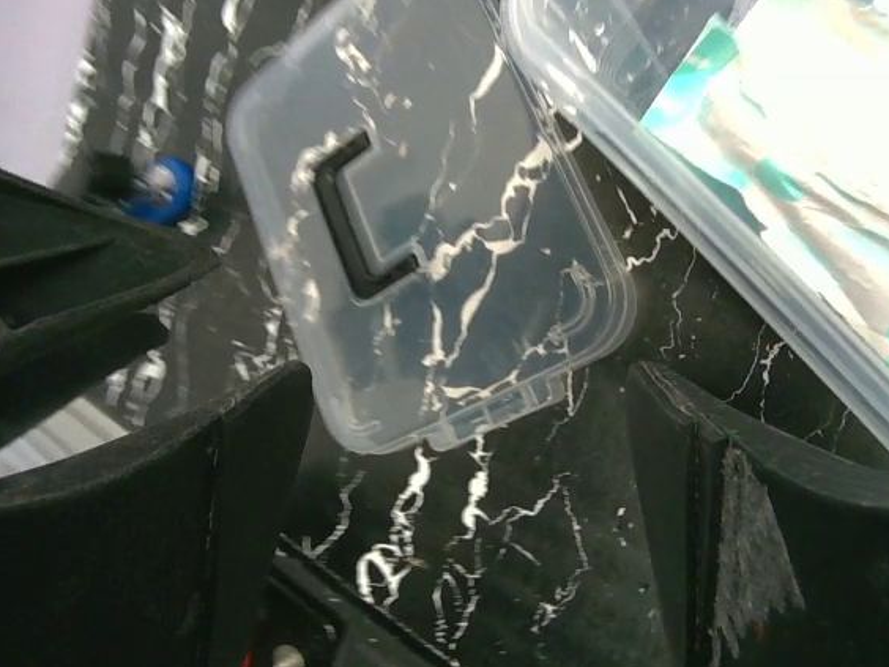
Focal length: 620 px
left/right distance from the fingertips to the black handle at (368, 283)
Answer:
6.0 cm to the left
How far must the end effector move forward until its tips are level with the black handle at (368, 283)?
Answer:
about 13.8 cm
